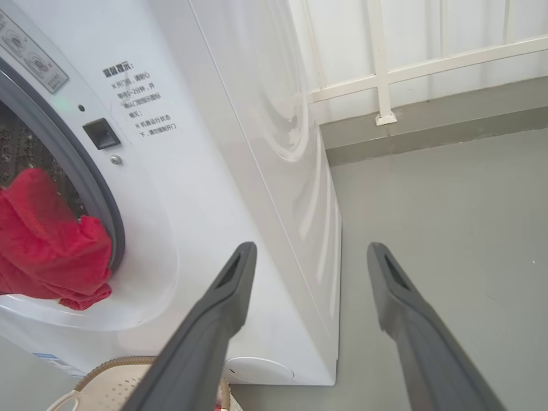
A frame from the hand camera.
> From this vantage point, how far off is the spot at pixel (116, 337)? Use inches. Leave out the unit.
17.0
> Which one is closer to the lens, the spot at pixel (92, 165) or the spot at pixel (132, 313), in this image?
spot at pixel (92, 165)
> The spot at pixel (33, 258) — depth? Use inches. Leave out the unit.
10.0
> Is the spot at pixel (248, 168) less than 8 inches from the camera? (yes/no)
no
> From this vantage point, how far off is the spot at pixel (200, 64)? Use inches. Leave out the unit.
8.0
